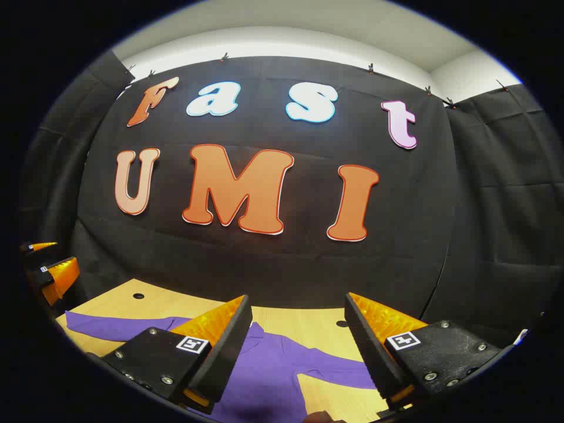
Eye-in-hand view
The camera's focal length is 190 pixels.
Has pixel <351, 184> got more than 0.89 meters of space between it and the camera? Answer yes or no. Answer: No
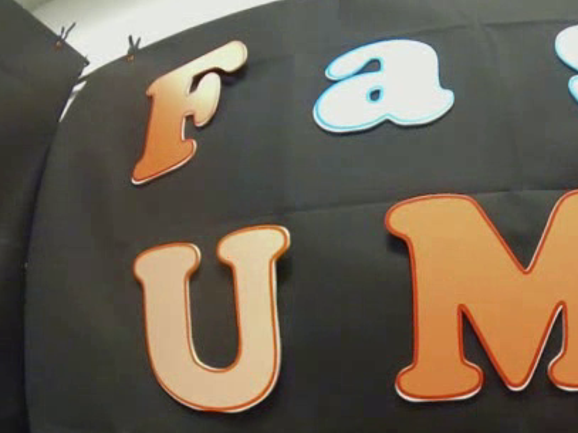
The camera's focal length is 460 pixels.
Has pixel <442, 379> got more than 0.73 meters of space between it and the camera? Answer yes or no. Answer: No
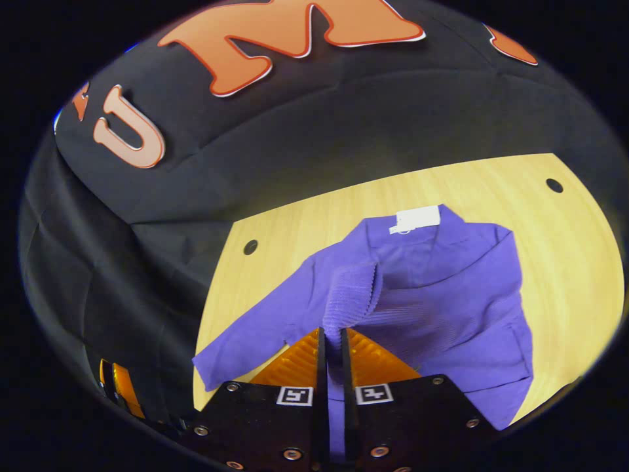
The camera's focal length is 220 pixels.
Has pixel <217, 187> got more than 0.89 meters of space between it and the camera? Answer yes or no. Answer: No
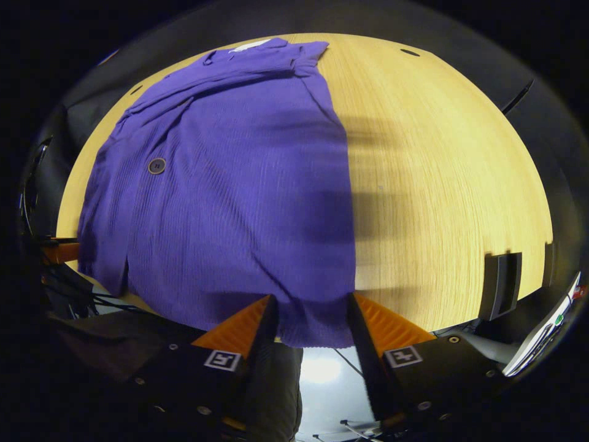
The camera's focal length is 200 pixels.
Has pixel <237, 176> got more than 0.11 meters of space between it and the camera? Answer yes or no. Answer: Yes
